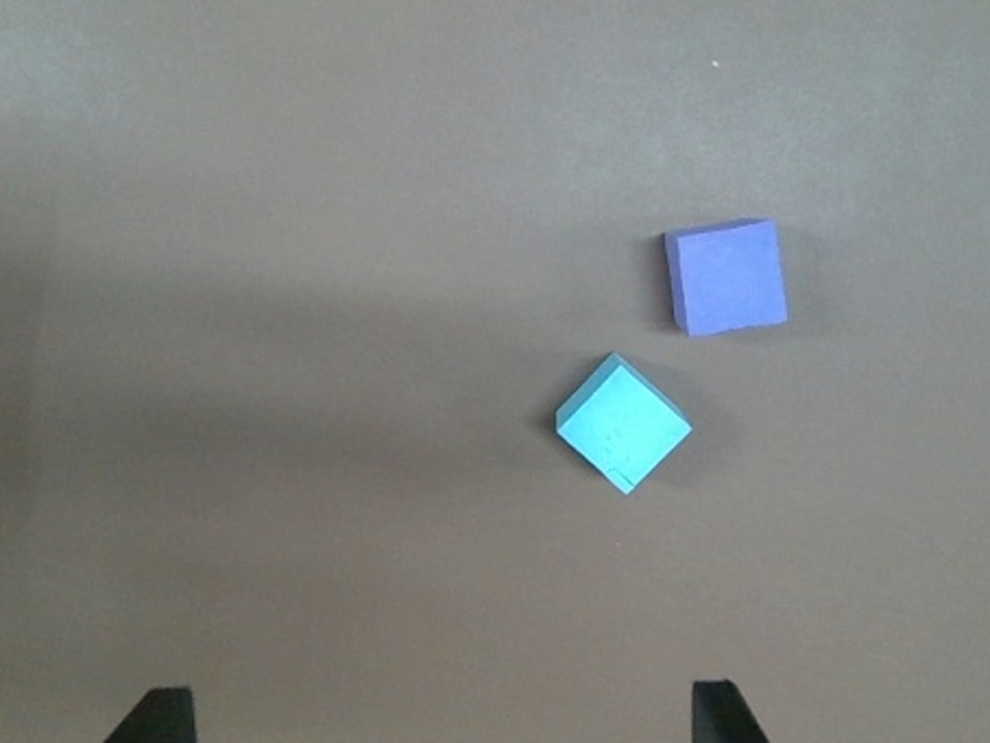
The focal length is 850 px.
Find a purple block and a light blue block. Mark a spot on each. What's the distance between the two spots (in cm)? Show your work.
Purple block: pixel (727, 269), depth ≈ 50.0 cm
Light blue block: pixel (616, 421), depth ≈ 52.4 cm
Difference across the image ≈ 11.1 cm
Depth difference = 52.4 - 50.0 = 2.4 cm
Total distance = √(difference across the image² + depth difference²) = √(11.1² + 2.4²) = 11.4 cm
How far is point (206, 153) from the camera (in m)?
0.564
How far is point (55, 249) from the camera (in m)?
0.583
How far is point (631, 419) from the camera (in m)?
0.524
